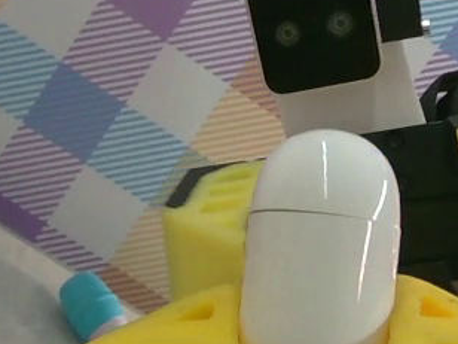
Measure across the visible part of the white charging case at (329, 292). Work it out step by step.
Physical size: about 1.9 cm
Endpoints: (243, 284), (394, 299)
Apparent size = sqrt((394 - 243)^2 + (299 - 284)^2) = 152 px
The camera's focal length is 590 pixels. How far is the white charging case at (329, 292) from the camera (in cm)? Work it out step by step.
Depth = focal length * physical size / apparent size = 590 * 1.9 / 152 = 7.4 cm
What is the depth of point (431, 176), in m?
0.191
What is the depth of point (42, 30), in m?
0.667
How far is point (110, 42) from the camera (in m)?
0.672
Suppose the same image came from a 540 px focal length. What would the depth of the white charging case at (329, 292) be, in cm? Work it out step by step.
Depth = focal length * physical size / apparent size = 540 * 1.9 / 152 = 6.8 cm
